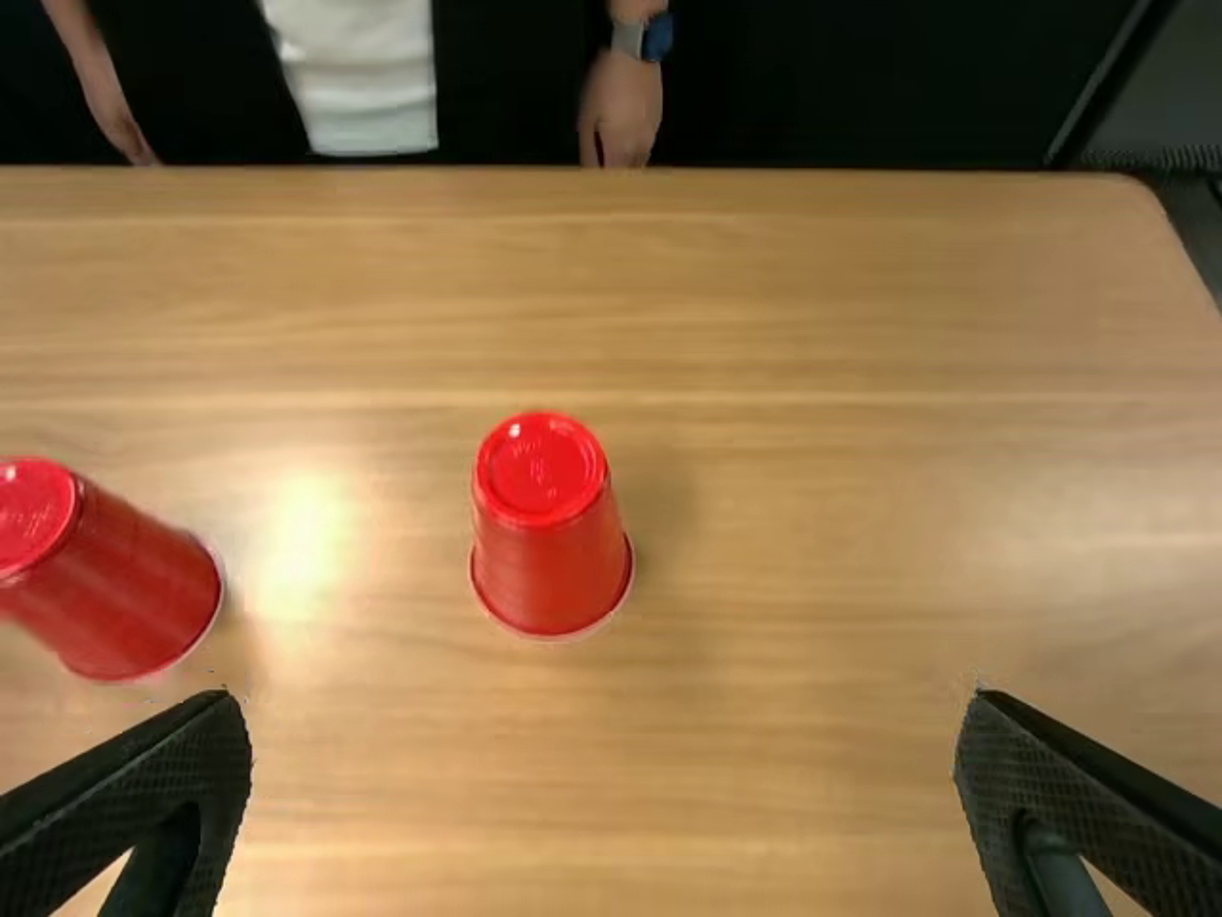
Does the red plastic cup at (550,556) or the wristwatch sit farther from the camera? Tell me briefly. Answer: The wristwatch is the more distant one.
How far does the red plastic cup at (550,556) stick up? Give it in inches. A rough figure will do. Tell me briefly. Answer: I'd say 4 inches.
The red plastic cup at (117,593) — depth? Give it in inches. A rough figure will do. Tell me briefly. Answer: 14 inches.
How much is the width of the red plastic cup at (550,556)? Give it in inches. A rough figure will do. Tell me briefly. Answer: I'd say 3 inches.
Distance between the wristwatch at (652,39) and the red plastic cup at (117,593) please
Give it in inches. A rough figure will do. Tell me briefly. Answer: ~21 inches
